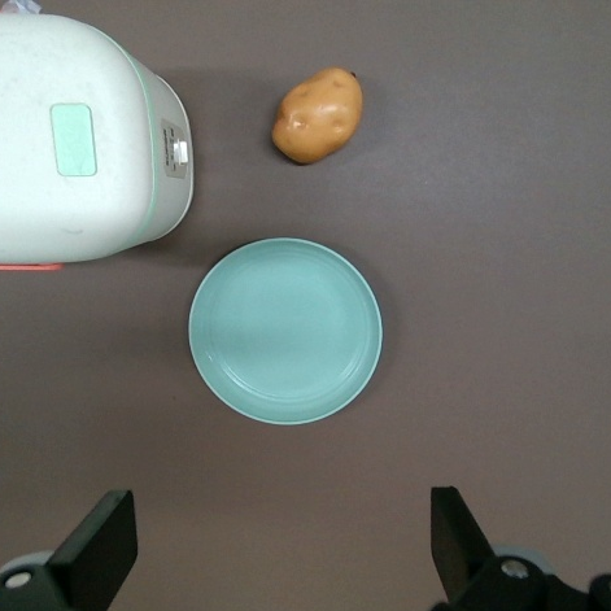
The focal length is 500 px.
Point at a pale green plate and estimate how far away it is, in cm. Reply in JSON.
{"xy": [286, 331], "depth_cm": 52.5}
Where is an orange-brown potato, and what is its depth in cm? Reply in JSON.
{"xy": [317, 116], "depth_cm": 43.3}
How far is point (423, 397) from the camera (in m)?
0.548
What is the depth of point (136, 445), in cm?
56.5
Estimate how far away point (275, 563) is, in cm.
59.7
